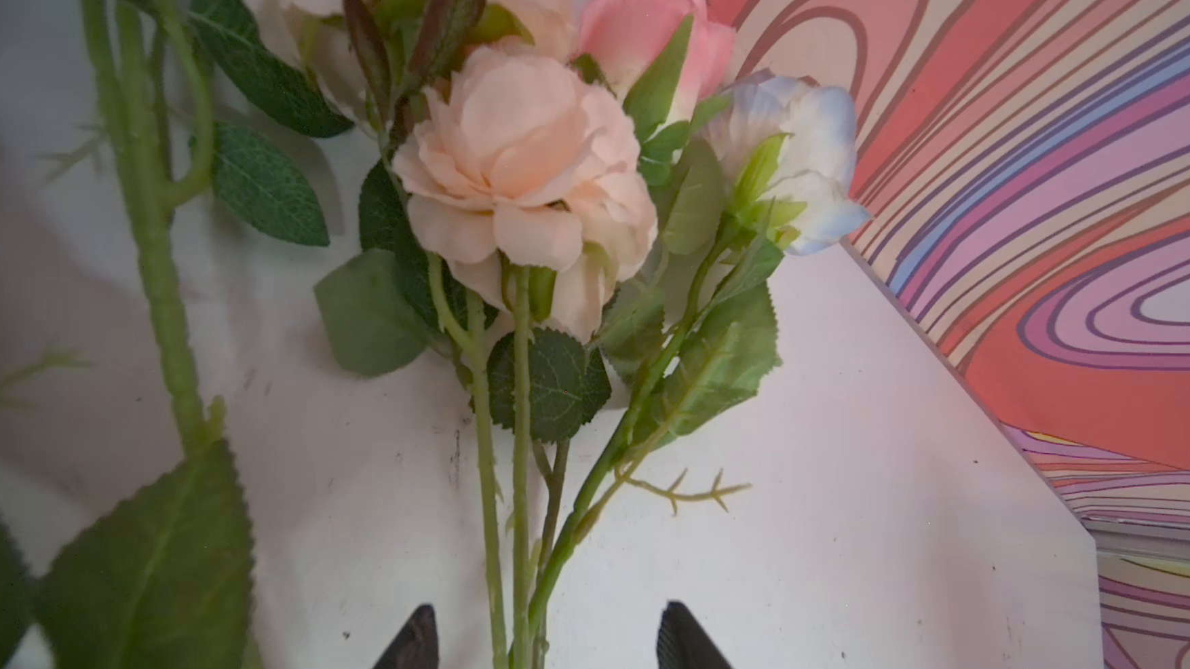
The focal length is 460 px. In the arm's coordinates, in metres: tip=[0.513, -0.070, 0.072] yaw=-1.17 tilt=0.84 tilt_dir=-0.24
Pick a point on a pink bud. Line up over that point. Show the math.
Pink bud: at (656, 49)
Where the gripper would land: (452, 577)
Error right in the image ~ 0.049 m
Error up in the image ~ 0.161 m
Image right, in the arm's axes = (cos(yaw), sin(yaw)) = (cos(-1.17), sin(-1.17)) = (0.390, -0.921)
Image up, in the arm's axes = (-sin(yaw), cos(yaw)) = (0.921, 0.390)
Move = error right * image right + error up * image up = 0.049 * (0.390, -0.921) + 0.161 * (0.921, 0.390) = (0.167, 0.018) m
Goal = tip + move = (0.513, -0.070) + (0.167, 0.018) = (0.680, -0.052) m
Length of the move = sqrt(0.167**2 + 0.018**2) = 0.168 m
Lined up before the move (within 0.02 m)? 0.168 >= 0.02, so no
